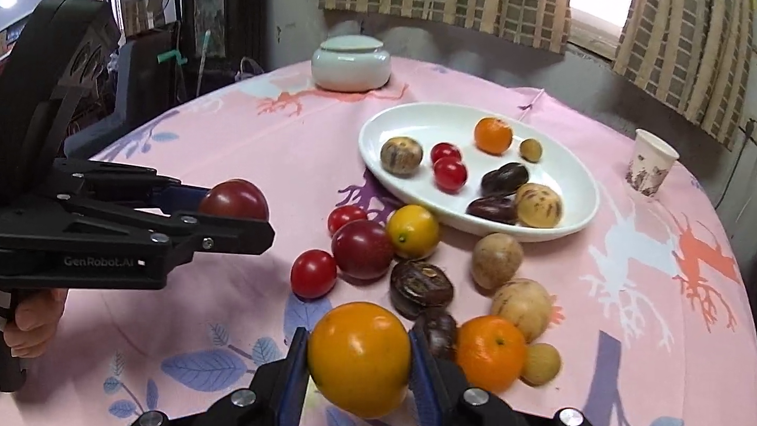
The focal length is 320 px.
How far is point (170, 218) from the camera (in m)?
0.117
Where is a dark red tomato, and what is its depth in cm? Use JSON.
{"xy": [363, 249], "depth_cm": 20.2}
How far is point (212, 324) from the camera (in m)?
0.193
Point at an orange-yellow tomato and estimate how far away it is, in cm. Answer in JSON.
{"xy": [359, 358], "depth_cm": 9.7}
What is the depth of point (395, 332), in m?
0.103
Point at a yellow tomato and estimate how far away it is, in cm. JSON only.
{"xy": [413, 232], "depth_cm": 21.3}
